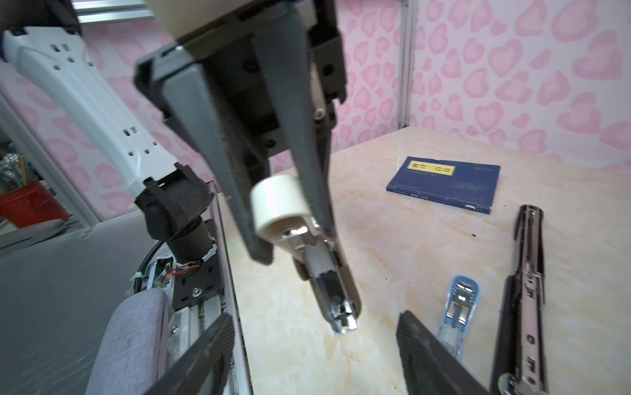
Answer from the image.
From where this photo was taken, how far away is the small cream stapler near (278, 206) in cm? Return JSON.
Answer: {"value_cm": 7.5}
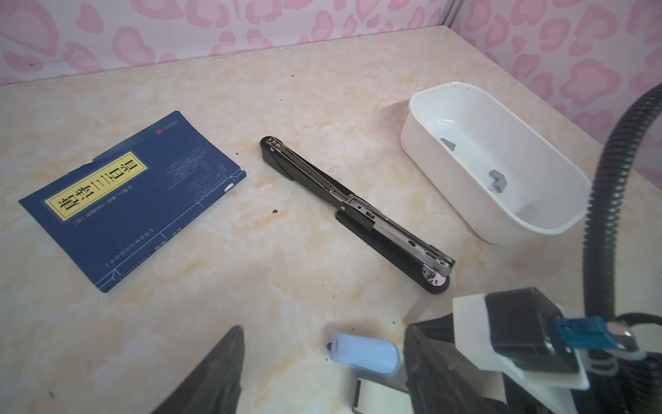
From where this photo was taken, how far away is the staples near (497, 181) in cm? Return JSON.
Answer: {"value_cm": 36.1}
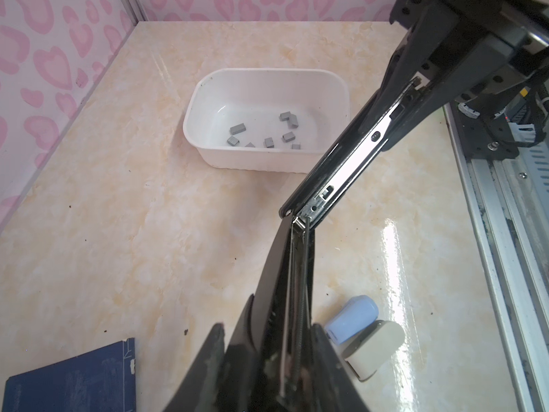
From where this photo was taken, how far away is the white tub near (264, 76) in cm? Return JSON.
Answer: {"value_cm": 39.2}
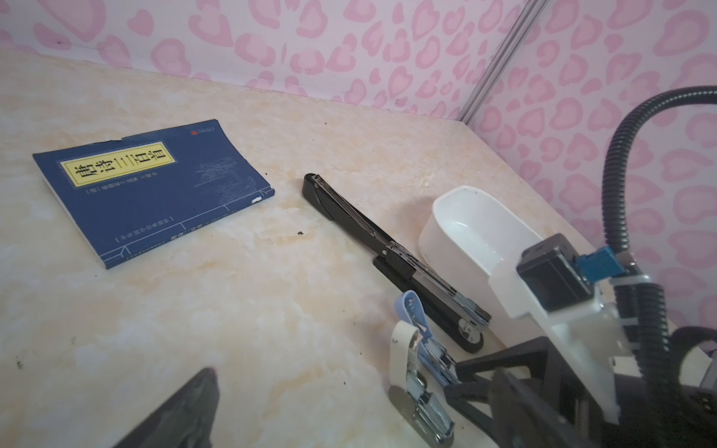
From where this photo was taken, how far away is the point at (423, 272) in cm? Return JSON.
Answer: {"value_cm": 33.7}
